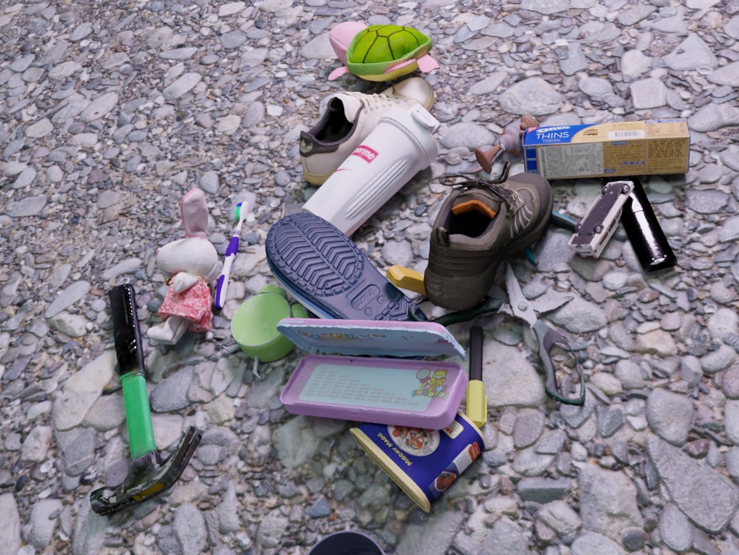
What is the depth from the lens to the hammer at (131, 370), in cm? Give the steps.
Edges: (130, 284), (111, 513)
True size parallel to the image plane ~ 29.0 cm
Apparent size = sqrt((130 - 111)**2 + (513 - 284)**2) = 230 px
Focal length ~ 710 px
Distance from the camera = focal length * true size / apparent size = 710 * 29.0 / 230 = 89.5 cm
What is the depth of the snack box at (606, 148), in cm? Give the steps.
Edges: (522, 153), (690, 144)
True size parallel to the image plane ~ 21.8 cm
Apparent size = sqrt((690 - 522)**2 + (153 - 144)**2) = 168 px
Distance from the camera = focal length * true size / apparent size = 710 * 21.8 / 168 = 92.1 cm
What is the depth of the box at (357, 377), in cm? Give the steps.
Edges: (293, 371), (468, 381)
True size parallel to the image plane ~ 18.3 cm
Apparent size = sqrt((468 - 293)**2 + (381 - 371)**2) = 175 px
Distance from the camera = focal length * true size / apparent size = 710 * 18.3 / 175 = 74.2 cm
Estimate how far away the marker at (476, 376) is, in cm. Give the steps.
Edges: (476, 325), (476, 425)
True size parallel to the image plane ~ 11.3 cm
Apparent size = 425 - 325 = 100 px
Distance from the camera = focal length * true size / apparent size = 710 * 11.3 / 100 = 80.2 cm
